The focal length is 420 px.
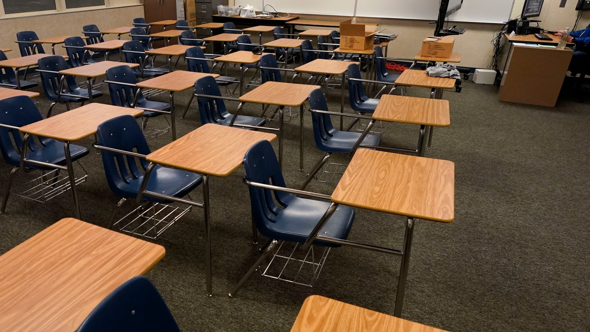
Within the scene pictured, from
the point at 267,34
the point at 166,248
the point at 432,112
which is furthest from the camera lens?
the point at 267,34

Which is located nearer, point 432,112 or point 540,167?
point 432,112

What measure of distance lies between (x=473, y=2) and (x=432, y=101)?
5.79 m

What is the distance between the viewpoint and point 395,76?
6061mm

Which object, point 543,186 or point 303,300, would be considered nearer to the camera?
point 303,300

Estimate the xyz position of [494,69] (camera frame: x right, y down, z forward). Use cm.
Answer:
(356, -174, 833)

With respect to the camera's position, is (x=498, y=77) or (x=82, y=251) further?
(x=498, y=77)

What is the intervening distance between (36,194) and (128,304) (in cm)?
279

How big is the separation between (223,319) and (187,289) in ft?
1.09

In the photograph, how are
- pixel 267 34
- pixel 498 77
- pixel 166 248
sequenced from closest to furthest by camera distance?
1. pixel 166 248
2. pixel 498 77
3. pixel 267 34

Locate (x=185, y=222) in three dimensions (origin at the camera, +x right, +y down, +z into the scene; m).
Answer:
(-0.84, 0.43, 3.11)

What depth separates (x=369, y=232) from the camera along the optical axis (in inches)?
125

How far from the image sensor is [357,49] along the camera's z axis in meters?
6.42

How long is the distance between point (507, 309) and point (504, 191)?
5.47 ft

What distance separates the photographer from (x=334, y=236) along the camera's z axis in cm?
220

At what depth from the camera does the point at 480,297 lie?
2.63m

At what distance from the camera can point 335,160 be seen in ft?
14.3

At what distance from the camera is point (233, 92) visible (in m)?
6.21

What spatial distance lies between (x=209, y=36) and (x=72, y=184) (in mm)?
6892

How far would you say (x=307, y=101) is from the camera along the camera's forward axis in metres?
5.32

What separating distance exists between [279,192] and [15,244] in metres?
1.87

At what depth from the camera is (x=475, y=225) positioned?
3.41 metres

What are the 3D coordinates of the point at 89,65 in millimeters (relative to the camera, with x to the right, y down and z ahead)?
(-2456, -1197, 4754)
